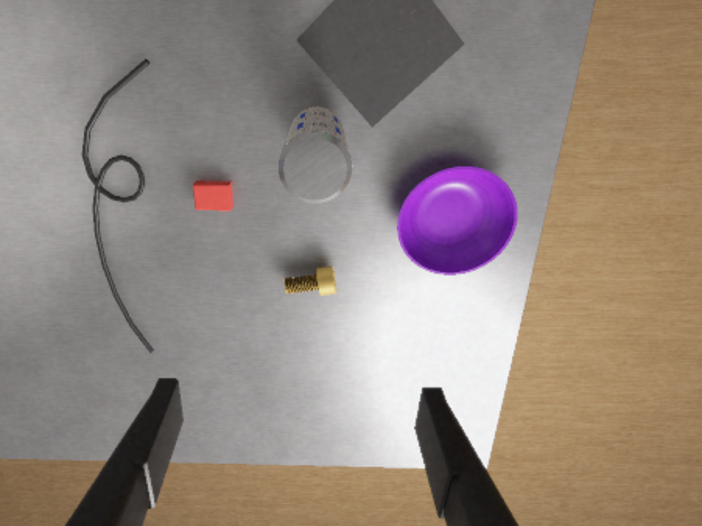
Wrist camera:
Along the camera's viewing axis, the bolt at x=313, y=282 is 47.0 centimeters out.
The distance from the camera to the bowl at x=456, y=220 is 46.6 centimeters.
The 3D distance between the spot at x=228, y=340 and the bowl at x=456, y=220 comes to 30.7 centimeters.
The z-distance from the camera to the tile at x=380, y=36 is 37.7 centimeters.
